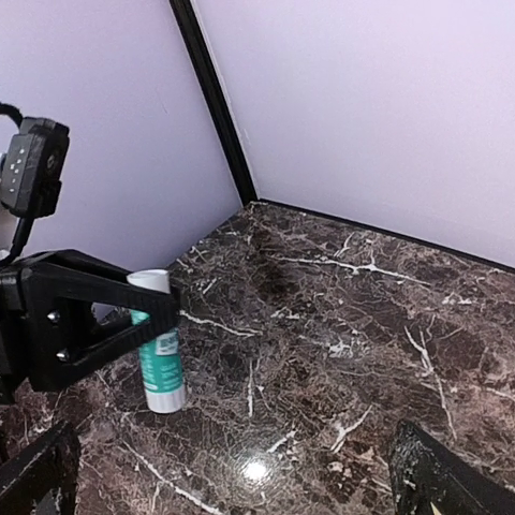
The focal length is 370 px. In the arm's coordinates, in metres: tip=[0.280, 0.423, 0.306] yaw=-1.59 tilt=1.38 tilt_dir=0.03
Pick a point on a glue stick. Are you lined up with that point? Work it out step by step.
Glue stick: pixel (160, 358)
Where the gripper would land, going straight down: below the image
Offset right in the image: about -0.053 m
Offset up in the image: about 0.077 m
Image right, in the arm's axes = (cos(yaw), sin(yaw)) = (cos(-1.59), sin(-1.59)) = (-0.019, -1.000)
Image up, in the arm's axes = (-sin(yaw), cos(yaw)) = (1.000, -0.019)
Move = offset right * image right + offset up * image up = -0.053 * (-0.019, -1.000) + 0.077 * (1.000, -0.019) = (0.078, 0.052) m
Target = tip + move = (0.280, 0.423) + (0.078, 0.052) = (0.358, 0.475) m
Length of the move = sqrt(0.078^2 + 0.052^2) = 0.094 m
Lined up (within 0.02 m)? 0.094 >= 0.02, so no
